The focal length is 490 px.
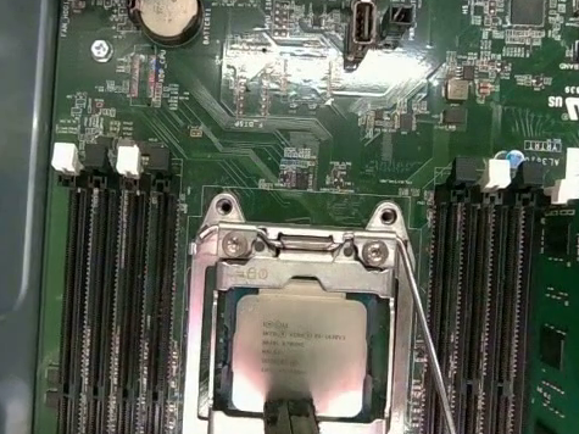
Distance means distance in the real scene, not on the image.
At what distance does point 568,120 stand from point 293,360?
0.12 m

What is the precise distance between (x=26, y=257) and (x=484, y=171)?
151mm

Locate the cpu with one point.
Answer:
(300, 344)

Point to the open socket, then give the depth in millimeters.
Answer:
(202, 350), 162 millimeters

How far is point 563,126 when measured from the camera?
17.0cm

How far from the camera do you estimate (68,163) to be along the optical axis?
0.15 metres

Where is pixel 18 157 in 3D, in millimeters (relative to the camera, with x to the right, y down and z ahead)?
(-87, -19, 149)

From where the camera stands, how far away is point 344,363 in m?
0.16

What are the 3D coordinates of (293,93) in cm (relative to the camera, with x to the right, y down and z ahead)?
(0.1, -4.3, 16.7)

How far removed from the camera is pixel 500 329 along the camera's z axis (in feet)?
0.54

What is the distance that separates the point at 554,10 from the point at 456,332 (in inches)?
4.54

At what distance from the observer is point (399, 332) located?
16.4 cm

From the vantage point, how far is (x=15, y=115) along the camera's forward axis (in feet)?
0.48

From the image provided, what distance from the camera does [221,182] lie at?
166mm

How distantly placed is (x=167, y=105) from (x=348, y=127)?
0.06 metres

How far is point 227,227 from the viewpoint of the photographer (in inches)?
6.32
